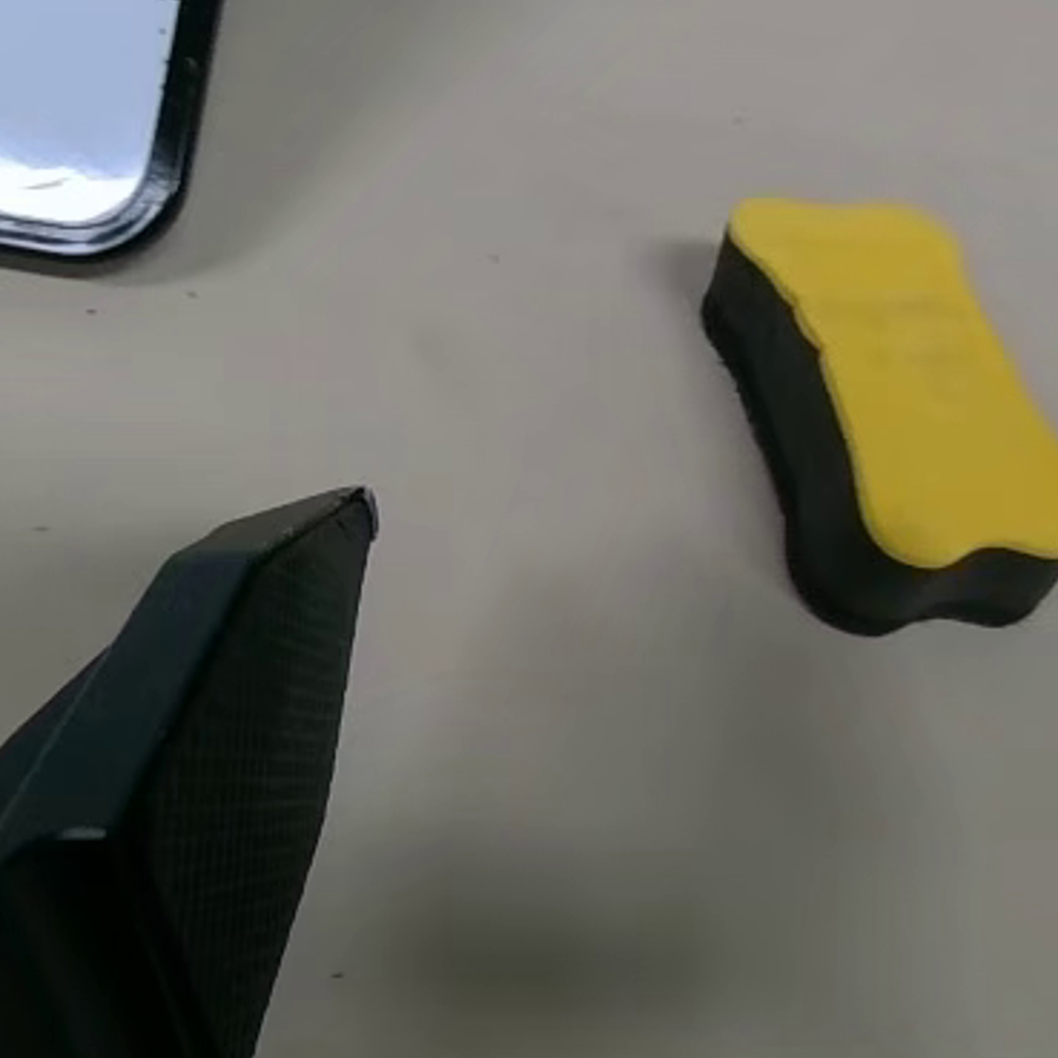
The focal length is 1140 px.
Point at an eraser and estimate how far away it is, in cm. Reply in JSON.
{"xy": [904, 405], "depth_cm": 14.8}
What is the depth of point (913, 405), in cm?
14.8
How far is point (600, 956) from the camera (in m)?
0.113
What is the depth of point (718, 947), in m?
0.118
